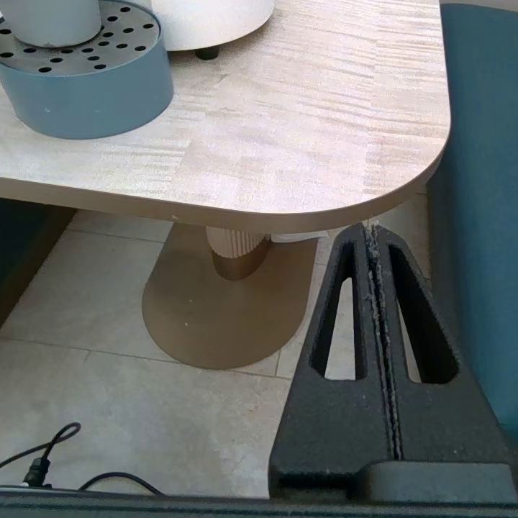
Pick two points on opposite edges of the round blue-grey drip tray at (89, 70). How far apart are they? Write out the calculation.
Physical size ≈ 11.4 cm
Opposite edges: (3, 87), (167, 56)
Apparent size = √((167 − 3)² + (87 − 56)²) = 167 px
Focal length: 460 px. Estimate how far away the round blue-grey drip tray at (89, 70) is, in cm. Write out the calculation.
Depth = focal length × physical size ÷ apparent size = 460 × 11.4 ÷ 167 = 31.4 cm
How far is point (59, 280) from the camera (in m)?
1.101
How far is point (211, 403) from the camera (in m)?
0.937
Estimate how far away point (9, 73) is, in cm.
30.4
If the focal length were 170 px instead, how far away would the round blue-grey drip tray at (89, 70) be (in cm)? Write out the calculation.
Depth = focal length × physical size ÷ apparent size = 170 × 11.4 ÷ 167 = 11.6 cm
